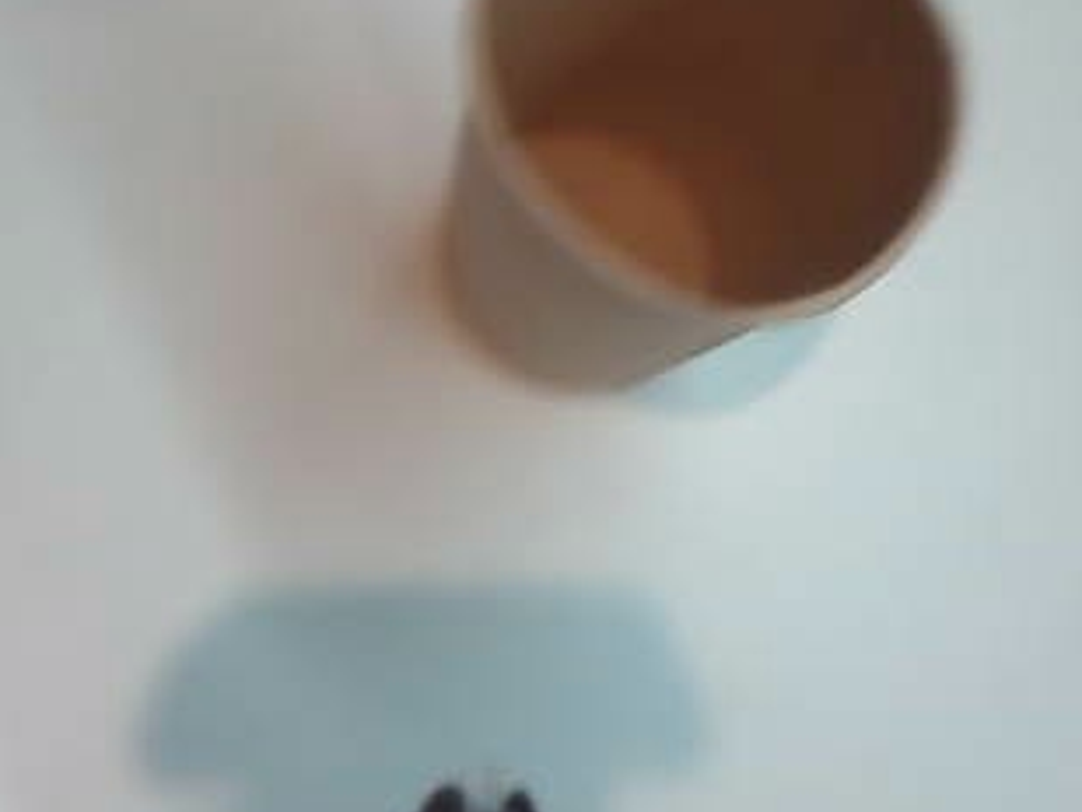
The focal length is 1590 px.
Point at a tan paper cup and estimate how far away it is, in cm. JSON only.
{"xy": [698, 113], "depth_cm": 29.8}
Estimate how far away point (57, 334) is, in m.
0.274
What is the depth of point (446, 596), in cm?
27.4
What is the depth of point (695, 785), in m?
0.274
